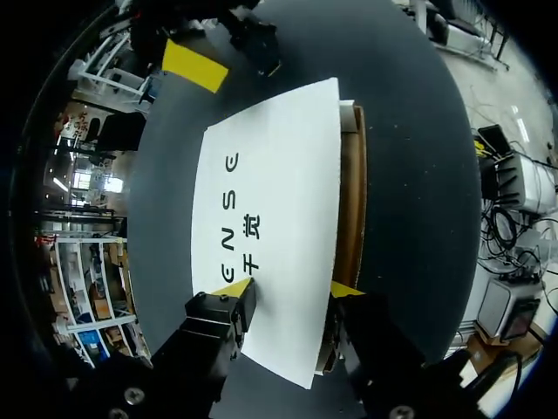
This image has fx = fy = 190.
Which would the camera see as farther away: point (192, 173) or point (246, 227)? point (192, 173)
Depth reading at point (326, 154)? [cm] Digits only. 9.0
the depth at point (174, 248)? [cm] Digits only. 24.9
